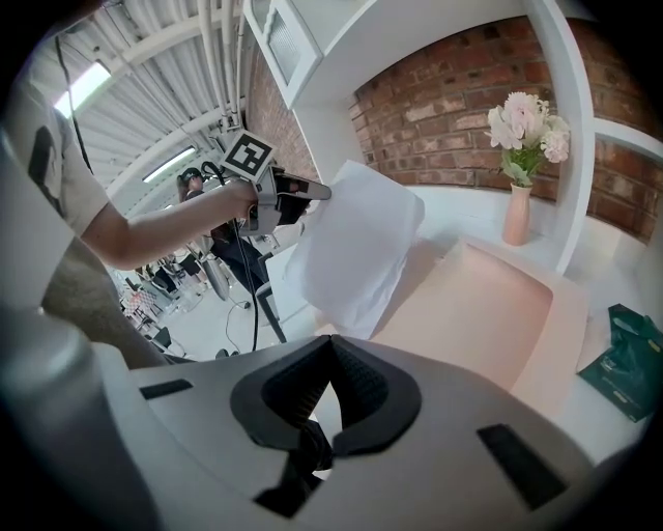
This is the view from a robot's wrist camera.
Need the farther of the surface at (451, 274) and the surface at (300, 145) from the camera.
the surface at (300, 145)
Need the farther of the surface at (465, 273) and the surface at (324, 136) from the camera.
the surface at (324, 136)
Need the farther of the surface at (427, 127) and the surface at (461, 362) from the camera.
the surface at (427, 127)
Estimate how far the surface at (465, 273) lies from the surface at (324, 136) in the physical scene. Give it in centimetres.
65.8 cm
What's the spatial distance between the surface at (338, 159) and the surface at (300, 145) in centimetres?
92.7 cm
